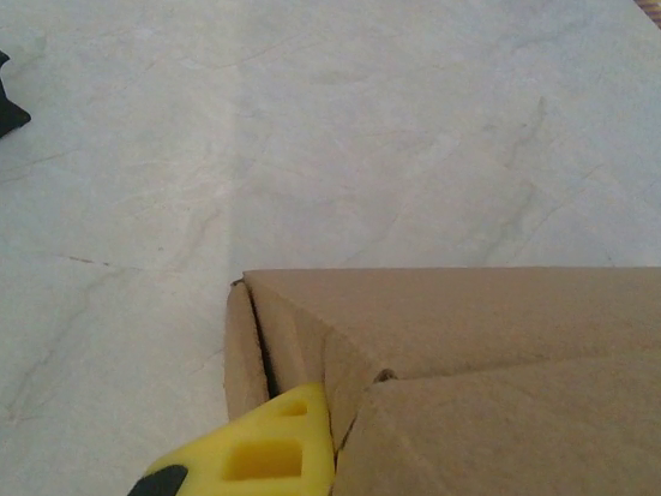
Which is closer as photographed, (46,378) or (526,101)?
(46,378)

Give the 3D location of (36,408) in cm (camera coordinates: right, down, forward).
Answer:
(-11.5, 6.3, 18.5)

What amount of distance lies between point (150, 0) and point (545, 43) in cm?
32.8

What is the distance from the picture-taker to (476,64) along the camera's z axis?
0.366 metres

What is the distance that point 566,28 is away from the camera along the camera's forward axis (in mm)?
434

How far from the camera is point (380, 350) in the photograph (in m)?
0.070

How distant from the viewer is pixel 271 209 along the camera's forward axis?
10.03 inches

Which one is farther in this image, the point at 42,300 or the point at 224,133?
the point at 224,133

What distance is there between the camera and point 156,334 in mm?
210

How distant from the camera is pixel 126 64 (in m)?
0.268

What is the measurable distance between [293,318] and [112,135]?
0.190m

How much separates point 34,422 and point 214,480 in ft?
0.530

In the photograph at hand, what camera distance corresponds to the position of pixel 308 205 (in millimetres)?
263

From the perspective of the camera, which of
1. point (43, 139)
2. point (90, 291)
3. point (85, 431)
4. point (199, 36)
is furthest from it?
point (199, 36)

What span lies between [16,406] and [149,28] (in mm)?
222

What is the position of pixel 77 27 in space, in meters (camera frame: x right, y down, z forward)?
(-0.148, -0.129, 0.269)

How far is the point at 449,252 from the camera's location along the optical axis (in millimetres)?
277

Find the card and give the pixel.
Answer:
[494,368]
